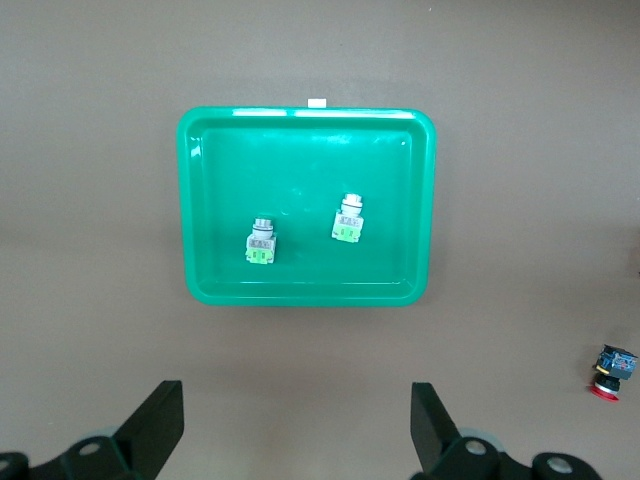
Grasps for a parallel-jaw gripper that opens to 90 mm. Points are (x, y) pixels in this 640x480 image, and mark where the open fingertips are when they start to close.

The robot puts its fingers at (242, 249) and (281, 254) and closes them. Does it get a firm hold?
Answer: Yes

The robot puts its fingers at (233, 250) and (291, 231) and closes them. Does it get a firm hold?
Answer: Yes

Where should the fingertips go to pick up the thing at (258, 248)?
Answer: [[242, 236], [284, 241]]

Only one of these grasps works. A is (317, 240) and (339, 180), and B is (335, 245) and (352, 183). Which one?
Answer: B

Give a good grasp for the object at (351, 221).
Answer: [[327, 211], [368, 220]]

